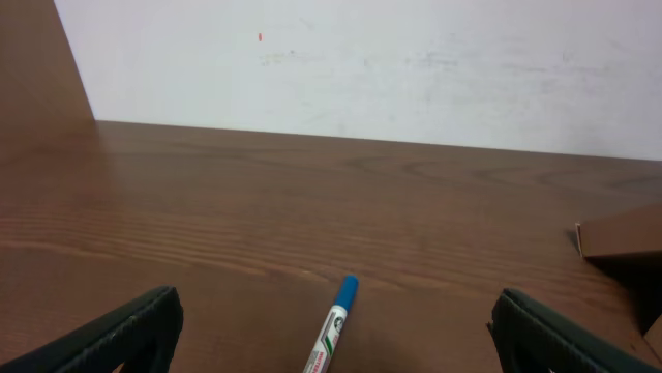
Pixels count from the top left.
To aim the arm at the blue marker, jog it 0.5 cm left and 14.3 cm down.
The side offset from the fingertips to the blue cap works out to 1.5 cm right.
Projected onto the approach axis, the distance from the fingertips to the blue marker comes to 10.6 cm.
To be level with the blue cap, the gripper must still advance 16.5 cm.
